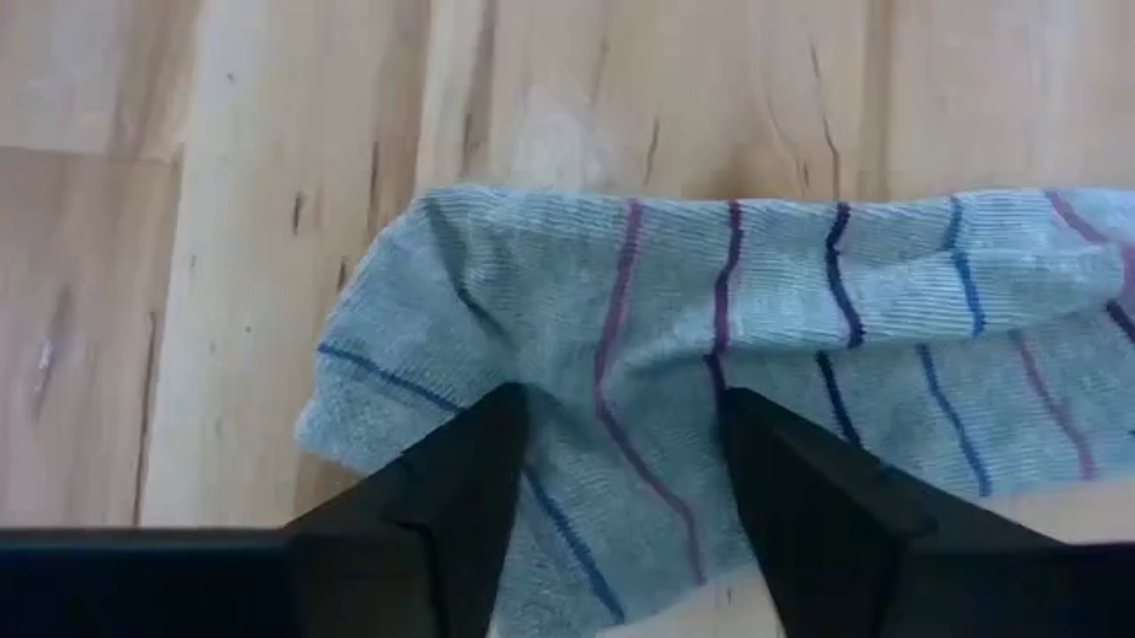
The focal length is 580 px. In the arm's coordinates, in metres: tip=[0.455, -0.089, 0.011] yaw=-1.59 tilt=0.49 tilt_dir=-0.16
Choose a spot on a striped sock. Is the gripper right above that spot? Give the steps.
Striped sock: pixel (745, 371)
Where the gripper would land: (624, 423)
Offset right in the image ≈ 0.022 m
Offset up in the image ≈ 0.009 m
Image right, in the arm's axes = (cos(yaw), sin(yaw)) = (cos(-1.59), sin(-1.59)) = (-0.019, -1.000)
Image up, in the arm's axes = (-sin(yaw), cos(yaw)) = (1.000, -0.019)
Move = offset right × image right + offset up × image up = 0.022 × (-0.019, -1.000) + 0.009 × (1.000, -0.019) = (0.009, -0.022) m
New position = tip + move = (0.455, -0.089) + (0.009, -0.022) = (0.464, -0.111) m
Distance to move = √(0.009² + (-0.022)²) = 0.024 m
Lined up (within 0.02 m)? 0.024 ≥ 0.02, so no
